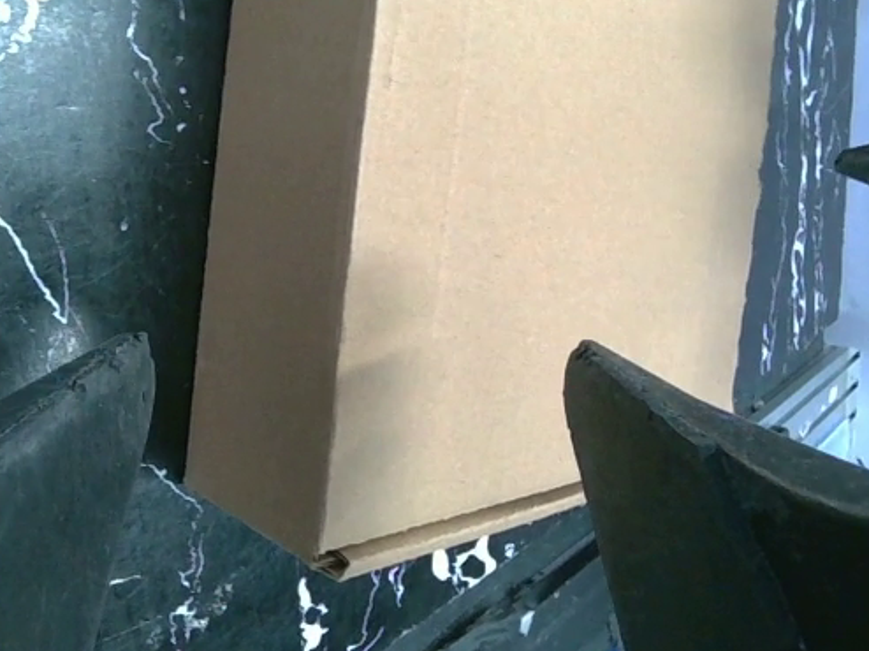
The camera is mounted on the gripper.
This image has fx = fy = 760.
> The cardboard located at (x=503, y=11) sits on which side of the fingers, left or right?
Right, as far as I can tell.
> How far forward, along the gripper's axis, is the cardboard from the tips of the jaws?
That'd be 83 mm.
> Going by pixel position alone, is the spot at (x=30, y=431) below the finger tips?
Yes.
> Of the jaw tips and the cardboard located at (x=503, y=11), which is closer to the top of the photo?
The cardboard located at (x=503, y=11) is nearer the top of the photo than the jaw tips.
